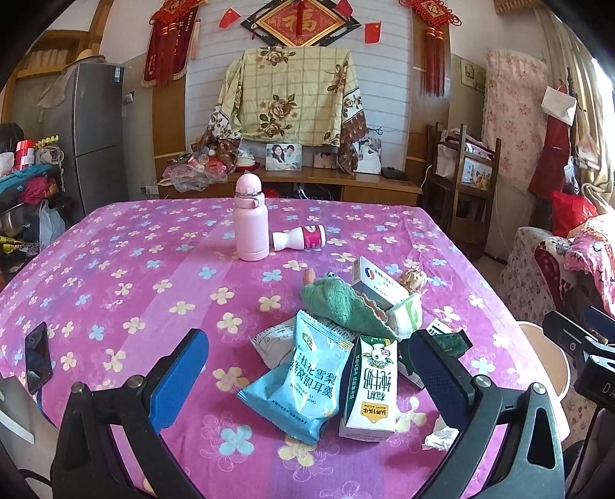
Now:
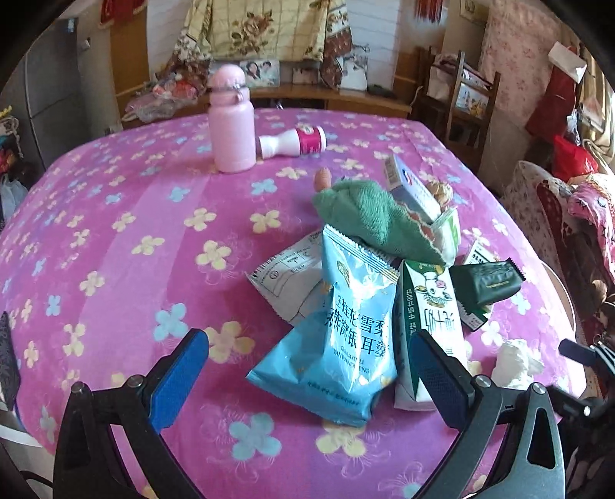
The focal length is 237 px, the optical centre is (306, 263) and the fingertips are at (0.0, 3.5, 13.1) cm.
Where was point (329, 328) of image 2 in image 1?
[289, 371]
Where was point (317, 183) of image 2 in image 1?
[304, 279]
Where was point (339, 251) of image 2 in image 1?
[307, 327]
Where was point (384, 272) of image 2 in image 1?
[341, 343]
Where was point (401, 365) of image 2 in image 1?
[344, 404]
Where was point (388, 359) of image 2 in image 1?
[333, 398]
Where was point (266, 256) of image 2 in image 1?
[265, 328]
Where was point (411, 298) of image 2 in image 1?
[358, 361]
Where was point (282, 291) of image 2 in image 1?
[271, 350]
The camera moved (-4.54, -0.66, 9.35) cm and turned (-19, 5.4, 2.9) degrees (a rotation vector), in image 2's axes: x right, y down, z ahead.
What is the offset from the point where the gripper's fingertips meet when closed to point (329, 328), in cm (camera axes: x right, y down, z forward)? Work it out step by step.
Same point in image 1: (289, 371)
Lens distortion: small
Without the rotation = (289, 371) rotated by (19, -5.4, -2.9) degrees = (272, 288)
Disparity in x = 272 - 329 = -57 px
Pixels from centre = 272 - 306 = -34 px
Depth = (focal length · move right - pixels from centre · move ahead) / disparity = (237 · (-4.54) - (-34) · 9.35) / (-57) = (-1075.98 - (-317.9)) / (-57) = -758.08 / (-57) = 13.3 cm
Right of the camera = (x - centre x) · depth / focal length = (329 - 306) · 13.3 / 237 = 1.3 cm
Down from the camera = (y - centre y) · depth / focal length = (328 - 263) · 13.3 / 237 = 3.6 cm
Offset = (right, down, depth) - fingertips = (1.3, 3.6, 13.3) - (0.0, 3.5, 13.1) = (1.3, 0.1, 0.2) cm
Between the fingers? yes
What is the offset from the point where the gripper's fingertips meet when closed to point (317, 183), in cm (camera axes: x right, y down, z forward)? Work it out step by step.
Same point in image 1: (304, 279)
Lens distortion: small
Without the rotation = (304, 279) rotated by (19, -5.4, -2.9) degrees = (280, 199)
Disparity in x = 280 - 317 = -37 px
Pixels from centre = 280 - 306 = -26 px
Depth = (focal length · move right - pixels from centre · move ahead) / disparity = (237 · (-4.54) - (-26) · 9.35) / (-37) = (-1075.98 - (-243.1)) / (-37) = -832.88 / (-37) = 22.5 cm
Right of the camera ≈ 1.1 cm
Down from the camera ≈ -8.0 cm
Offset = (right, down, depth) - fingertips = (1.1, -8.0, 22.5) - (0.0, 3.5, 13.1) = (1.1, -11.5, 9.4) cm
Between the fingers? no
